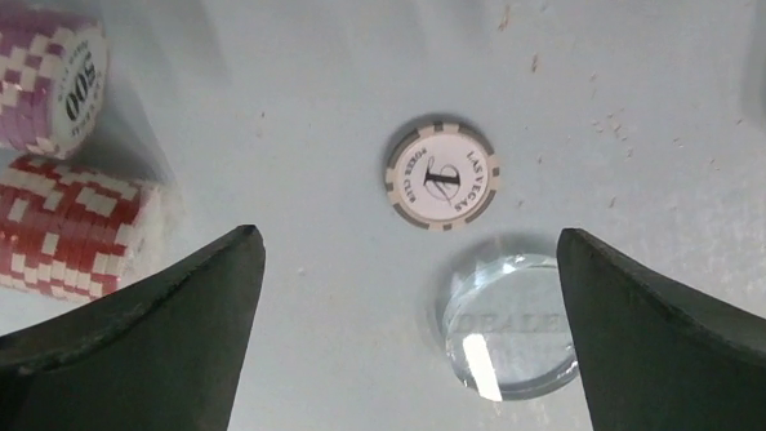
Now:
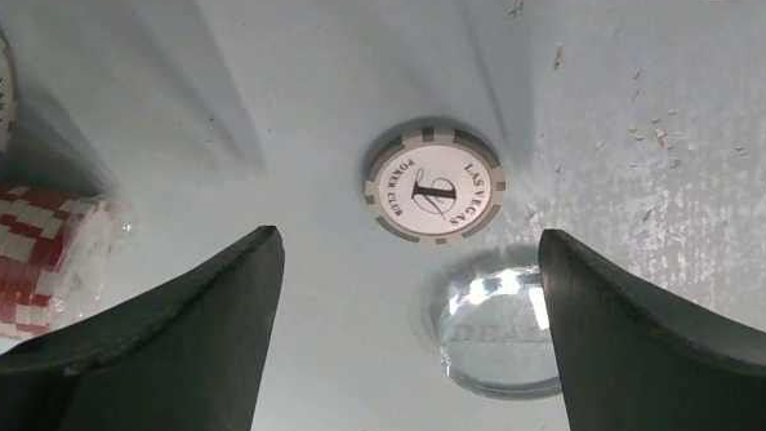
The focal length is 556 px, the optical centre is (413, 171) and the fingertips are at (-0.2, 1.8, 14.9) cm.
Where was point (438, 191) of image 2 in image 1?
[445, 178]
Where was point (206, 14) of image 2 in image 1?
[269, 24]
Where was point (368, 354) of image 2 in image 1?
[377, 357]
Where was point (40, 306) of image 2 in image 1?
[117, 255]
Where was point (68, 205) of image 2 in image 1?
[139, 180]
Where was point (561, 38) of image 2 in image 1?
[536, 47]
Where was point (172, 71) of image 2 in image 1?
[231, 70]
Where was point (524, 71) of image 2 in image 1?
[510, 74]
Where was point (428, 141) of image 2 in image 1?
[438, 131]
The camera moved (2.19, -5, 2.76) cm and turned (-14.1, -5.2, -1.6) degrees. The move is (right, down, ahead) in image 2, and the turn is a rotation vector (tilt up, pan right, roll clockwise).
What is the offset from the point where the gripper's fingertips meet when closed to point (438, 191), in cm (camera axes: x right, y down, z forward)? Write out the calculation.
Same point in image 1: (445, 178)
Lens distortion: small
With the camera's turn undone = (445, 178) rotated by (14.1, 5.2, 1.6) degrees = (500, 40)
Disparity in y = 40 - 191 = -151 px
Pixels from centre = 40 - 171 = -131 px
Depth = (focal length * move down - pixels from centre * move ahead) / disparity = (556 * (-5) - (-131) * 2.76) / (-151) = (-2780 - (-361.56)) / (-151) = -2418.44 / (-151) = 16.0 cm
Right of the camera = (x - centre x) * depth / focal length = (438 - 413) * 16.0 / 556 = 0.7 cm
Down from the camera = (y - centre y) * depth / focal length = (191 - 171) * 16.0 / 556 = 0.6 cm
Offset = (right, down, depth) - fingertips = (0.7, 0.6, 16.0) - (-0.2, 1.8, 14.9) = (0.9, -1.2, 1.1) cm
Would the fingertips close on that exact spot? no
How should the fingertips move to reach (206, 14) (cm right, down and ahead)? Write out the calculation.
Same point in image 1: (269, 24)
Lens distortion: small
With the camera's turn undone = (269, 24) rotated by (14.1, 5.2, 1.6) degrees = (316, -135)
Disparity in y = -135 - 14 = -149 px
Pixels from centre = -135 - 171 = -306 px
Depth = (focal length * move down - pixels from centre * move ahead) / disparity = (556 * (-5) - (-306) * 2.76) / (-149) = (-2780 - (-844.56)) / (-149) = -1935.44 / (-149) = 13.0 cm
Right of the camera = (x - centre x) * depth / focal length = (206 - 413) * 13.0 / 556 = -4.8 cm
Down from the camera = (y - centre y) * depth / focal length = (14 - 171) * 13.0 / 556 = -3.7 cm
Offset = (right, down, depth) - fingertips = (-4.8, -3.7, 13.0) - (-0.2, 1.8, 14.9) = (-4.6, -5.5, -1.9) cm
Would the fingertips close on that exact spot? no
